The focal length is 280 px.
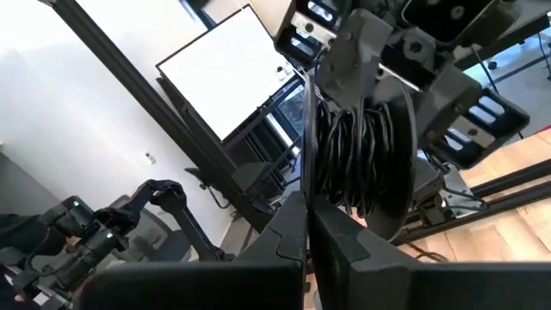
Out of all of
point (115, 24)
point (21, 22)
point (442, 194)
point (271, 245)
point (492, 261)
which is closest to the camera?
point (271, 245)

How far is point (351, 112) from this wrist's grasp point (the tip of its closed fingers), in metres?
0.040

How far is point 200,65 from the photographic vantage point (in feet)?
8.488

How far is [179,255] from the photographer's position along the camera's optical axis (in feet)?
7.588

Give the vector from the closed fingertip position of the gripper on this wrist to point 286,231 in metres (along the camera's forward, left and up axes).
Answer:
(-0.038, 0.009, -0.001)

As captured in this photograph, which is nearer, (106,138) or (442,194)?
(442,194)

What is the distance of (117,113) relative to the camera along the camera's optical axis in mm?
2660

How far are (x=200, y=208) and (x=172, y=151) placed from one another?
2.199ft

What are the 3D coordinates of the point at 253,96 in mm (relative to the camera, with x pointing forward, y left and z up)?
(2852, 279, 613)

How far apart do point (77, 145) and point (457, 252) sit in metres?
2.939

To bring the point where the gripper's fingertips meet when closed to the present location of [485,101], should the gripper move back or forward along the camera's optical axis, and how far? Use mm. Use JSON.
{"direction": "forward", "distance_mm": 83}

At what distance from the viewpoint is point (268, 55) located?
2928mm

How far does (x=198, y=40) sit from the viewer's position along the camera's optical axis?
2.583 meters

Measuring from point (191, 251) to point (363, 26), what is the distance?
8.394ft

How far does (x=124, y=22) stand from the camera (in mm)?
2776

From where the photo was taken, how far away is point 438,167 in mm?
554

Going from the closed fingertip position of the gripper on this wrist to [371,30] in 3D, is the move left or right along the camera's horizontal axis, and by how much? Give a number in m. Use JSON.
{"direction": "right", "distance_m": 0.046}

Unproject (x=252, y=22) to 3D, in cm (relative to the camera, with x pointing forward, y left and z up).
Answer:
(284.5, 29.0, 136.7)

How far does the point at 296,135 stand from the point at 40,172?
2562 millimetres

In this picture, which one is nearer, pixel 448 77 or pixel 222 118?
pixel 448 77

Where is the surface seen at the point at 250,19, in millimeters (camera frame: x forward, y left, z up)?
(2835, 306, 1397)

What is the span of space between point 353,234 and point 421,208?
1.938 ft

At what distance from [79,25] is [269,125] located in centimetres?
261.1

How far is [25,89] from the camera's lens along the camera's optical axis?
2.323 m

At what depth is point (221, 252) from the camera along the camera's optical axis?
84.0cm

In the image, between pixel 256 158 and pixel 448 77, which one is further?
pixel 256 158

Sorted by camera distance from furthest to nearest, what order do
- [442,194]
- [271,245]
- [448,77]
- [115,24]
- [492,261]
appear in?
[115,24] → [442,194] → [492,261] → [448,77] → [271,245]
